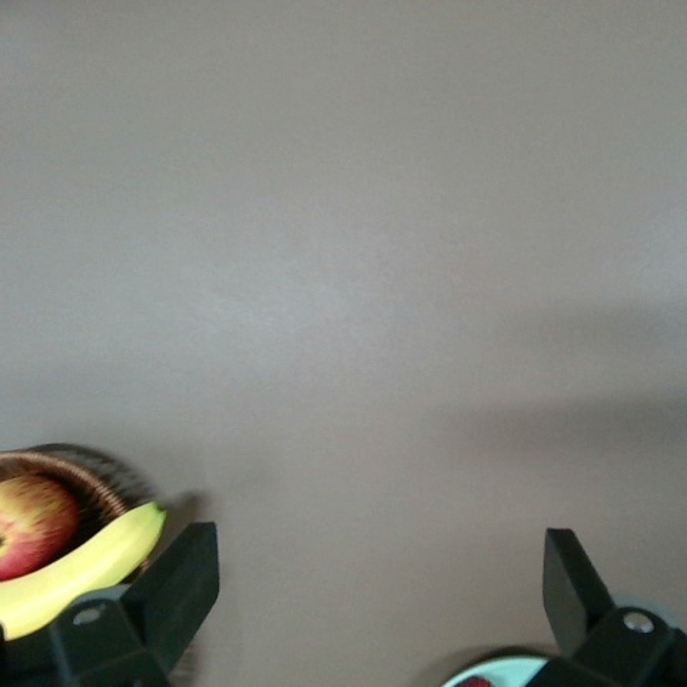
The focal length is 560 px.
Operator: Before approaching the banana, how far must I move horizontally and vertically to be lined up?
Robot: 23.3 centimeters left / 11.6 centimeters down.
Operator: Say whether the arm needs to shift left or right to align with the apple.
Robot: Left.
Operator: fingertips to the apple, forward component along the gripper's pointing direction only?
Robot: Approximately 22.8 centimeters.
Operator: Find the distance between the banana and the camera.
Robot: Approximately 39.1 centimeters.
